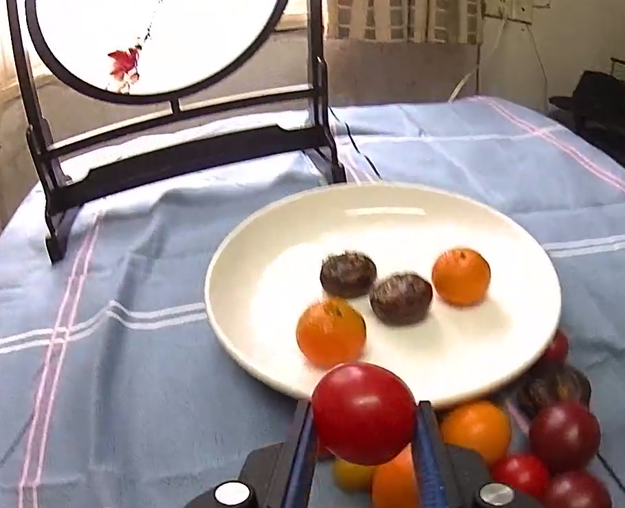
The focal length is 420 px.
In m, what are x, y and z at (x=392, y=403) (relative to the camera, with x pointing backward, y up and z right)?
(-0.102, -0.038, 0.020)

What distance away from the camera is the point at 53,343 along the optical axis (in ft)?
0.983

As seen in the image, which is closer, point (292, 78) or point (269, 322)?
point (269, 322)

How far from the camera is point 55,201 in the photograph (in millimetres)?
441

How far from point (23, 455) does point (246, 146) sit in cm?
40.3

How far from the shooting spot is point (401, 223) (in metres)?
0.384

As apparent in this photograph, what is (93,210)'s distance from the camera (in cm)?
49.5

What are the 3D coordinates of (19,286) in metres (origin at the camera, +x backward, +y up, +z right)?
(-0.369, -0.022, -0.312)

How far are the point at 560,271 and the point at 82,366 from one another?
15.86 inches

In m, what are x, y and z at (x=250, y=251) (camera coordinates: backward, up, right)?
(-0.343, 0.003, -0.050)

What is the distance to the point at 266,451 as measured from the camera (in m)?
0.097

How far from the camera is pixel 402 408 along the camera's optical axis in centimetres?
10.3

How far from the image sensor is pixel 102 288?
0.354 metres

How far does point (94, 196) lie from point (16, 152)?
0.856m

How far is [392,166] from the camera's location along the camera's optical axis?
1.736 ft

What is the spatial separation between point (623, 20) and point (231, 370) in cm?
174.2

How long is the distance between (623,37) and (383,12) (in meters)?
1.028

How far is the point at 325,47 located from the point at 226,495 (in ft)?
3.984

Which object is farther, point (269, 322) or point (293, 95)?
point (293, 95)

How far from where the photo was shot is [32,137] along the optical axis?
0.394 metres

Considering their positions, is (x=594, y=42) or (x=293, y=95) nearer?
(x=293, y=95)

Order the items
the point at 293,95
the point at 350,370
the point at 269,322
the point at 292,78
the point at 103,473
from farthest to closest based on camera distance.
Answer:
1. the point at 292,78
2. the point at 293,95
3. the point at 269,322
4. the point at 103,473
5. the point at 350,370

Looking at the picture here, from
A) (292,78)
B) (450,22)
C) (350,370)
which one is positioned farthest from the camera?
(292,78)
